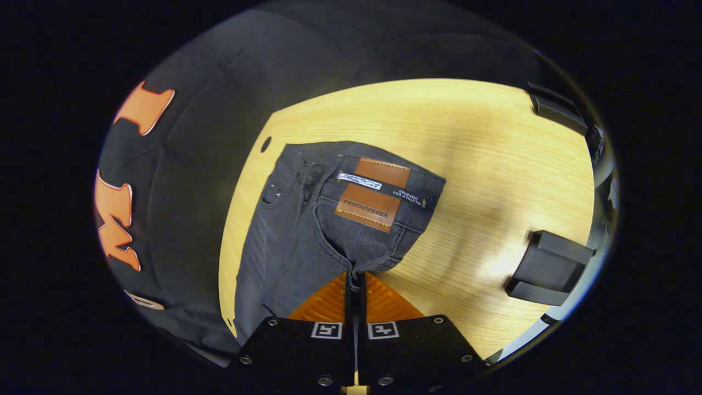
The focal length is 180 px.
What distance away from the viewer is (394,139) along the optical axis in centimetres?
18.3

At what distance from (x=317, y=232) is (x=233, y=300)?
45.2 cm

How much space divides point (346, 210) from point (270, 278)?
0.18 m

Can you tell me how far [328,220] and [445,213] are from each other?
0.382ft

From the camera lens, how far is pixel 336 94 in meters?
0.29

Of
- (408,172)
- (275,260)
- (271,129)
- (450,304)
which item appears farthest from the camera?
(271,129)

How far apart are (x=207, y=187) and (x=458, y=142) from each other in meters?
0.62

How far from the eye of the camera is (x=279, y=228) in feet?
0.79

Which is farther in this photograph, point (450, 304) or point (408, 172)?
point (408, 172)

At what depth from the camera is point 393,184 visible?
0.510 feet

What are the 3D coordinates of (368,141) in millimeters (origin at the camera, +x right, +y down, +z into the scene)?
(20, -85, 204)

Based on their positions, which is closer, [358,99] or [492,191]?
[492,191]

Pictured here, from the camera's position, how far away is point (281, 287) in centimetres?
20.5

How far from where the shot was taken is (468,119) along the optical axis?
0.442 feet

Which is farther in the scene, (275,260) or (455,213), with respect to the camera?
(275,260)

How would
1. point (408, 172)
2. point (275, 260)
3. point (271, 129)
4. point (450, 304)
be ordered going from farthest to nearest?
point (271, 129), point (275, 260), point (408, 172), point (450, 304)

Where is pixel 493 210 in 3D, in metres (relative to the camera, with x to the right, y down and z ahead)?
(0.114, 0.007, 0.109)

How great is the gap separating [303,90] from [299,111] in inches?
9.24

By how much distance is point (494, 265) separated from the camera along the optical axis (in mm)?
96

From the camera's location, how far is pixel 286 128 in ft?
1.19

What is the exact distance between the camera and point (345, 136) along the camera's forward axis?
23.0 cm

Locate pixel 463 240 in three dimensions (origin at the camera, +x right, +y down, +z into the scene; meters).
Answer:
(0.089, 0.035, 0.119)

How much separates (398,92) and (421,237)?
0.720ft
